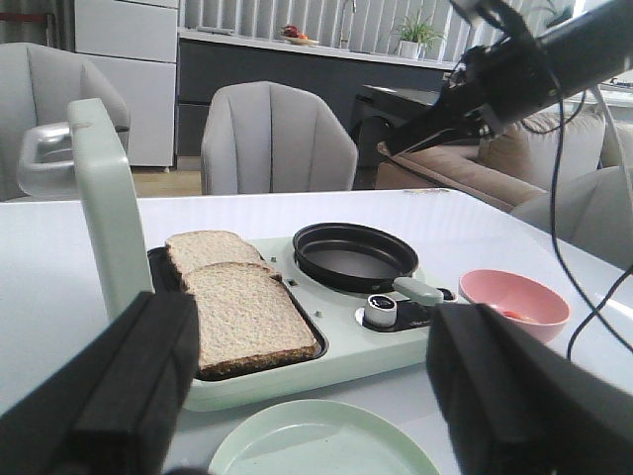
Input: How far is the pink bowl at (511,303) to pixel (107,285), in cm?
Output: 53.7 cm.
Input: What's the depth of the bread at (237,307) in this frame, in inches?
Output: 18.5 in.
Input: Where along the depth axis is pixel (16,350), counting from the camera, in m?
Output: 0.483 m.
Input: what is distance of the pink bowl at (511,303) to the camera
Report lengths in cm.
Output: 66.8 cm.
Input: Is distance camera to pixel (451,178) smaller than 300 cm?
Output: Yes.
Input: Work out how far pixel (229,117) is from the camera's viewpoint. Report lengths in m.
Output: 1.412 m.
